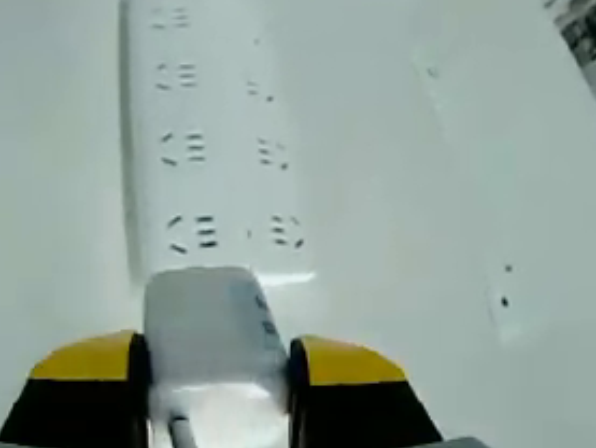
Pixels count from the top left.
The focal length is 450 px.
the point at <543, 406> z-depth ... 376 millimeters.
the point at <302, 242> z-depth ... 251 millimeters.
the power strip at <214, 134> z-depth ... 237 millimeters.
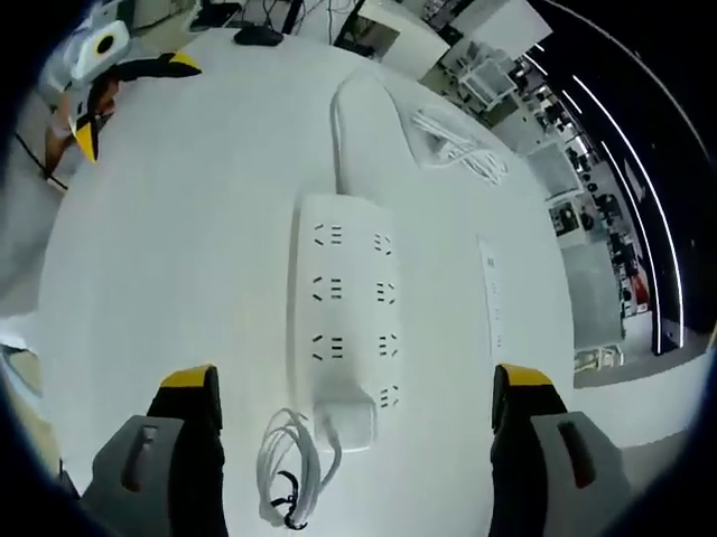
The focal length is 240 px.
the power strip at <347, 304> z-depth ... 187 millimeters.
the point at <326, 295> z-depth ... 186 millimeters.
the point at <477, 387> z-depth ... 269 millimeters.
